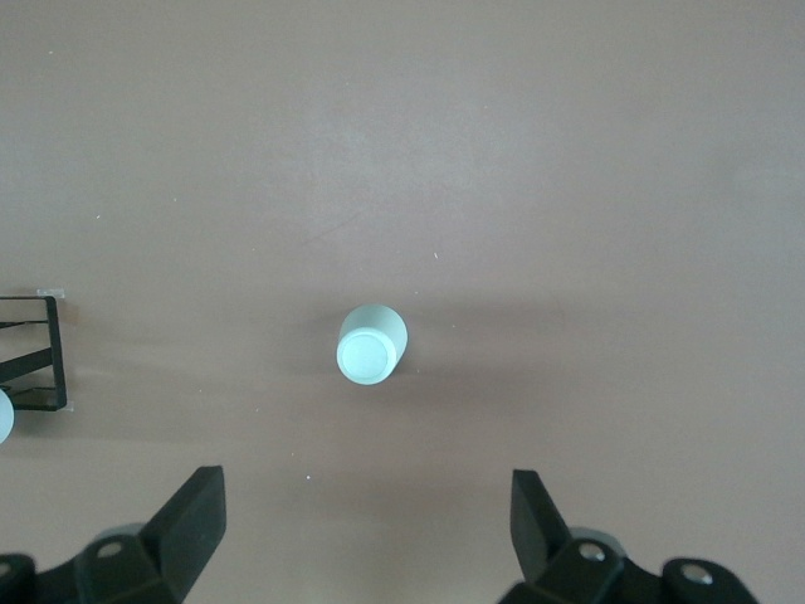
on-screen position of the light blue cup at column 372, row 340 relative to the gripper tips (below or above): Above.
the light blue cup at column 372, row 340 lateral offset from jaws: Left: 0.7 inches.
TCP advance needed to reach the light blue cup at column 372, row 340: 11.6 inches.
